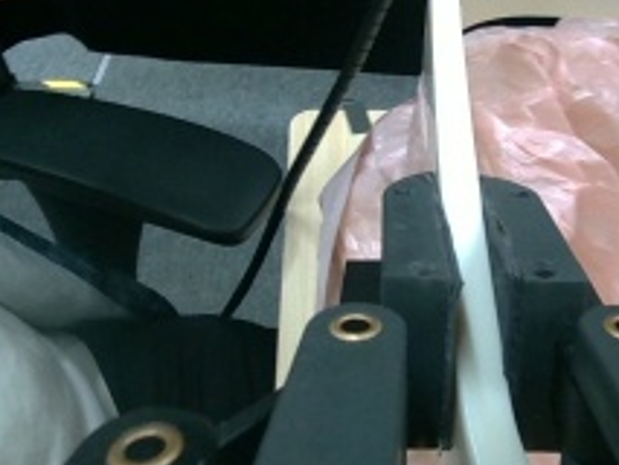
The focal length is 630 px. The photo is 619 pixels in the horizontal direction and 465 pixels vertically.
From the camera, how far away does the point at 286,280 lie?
50.0 cm

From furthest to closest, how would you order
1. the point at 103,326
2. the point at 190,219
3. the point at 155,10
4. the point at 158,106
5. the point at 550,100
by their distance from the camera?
1. the point at 158,106
2. the point at 155,10
3. the point at 103,326
4. the point at 190,219
5. the point at 550,100

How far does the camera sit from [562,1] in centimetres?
17.2

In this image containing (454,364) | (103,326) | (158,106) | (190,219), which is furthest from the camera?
(158,106)

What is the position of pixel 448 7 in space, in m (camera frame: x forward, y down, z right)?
(0.142, -0.053, 0.033)

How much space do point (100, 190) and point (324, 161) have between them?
0.20 metres

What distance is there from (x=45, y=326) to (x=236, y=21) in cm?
93.6

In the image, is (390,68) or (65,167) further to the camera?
(390,68)

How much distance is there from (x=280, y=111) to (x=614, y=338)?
155.4 centimetres

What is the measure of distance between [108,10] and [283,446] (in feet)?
4.68

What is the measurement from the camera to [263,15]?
1.27 meters

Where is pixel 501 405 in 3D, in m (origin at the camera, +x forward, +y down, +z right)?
(0.076, 0.021, 0.023)

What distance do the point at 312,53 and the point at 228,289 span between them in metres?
0.52

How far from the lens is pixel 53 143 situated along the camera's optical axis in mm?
504

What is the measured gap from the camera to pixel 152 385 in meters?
0.52

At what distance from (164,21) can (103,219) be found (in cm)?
90.7

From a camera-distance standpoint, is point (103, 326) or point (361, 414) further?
point (103, 326)

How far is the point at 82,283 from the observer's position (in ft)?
1.67

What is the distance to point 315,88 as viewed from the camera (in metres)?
1.63

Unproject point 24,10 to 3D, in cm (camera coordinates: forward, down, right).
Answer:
(137.8, -46.7, -58.7)

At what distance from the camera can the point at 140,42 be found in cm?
138.8

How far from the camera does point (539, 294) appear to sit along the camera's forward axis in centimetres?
7.2

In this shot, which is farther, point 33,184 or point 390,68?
point 390,68
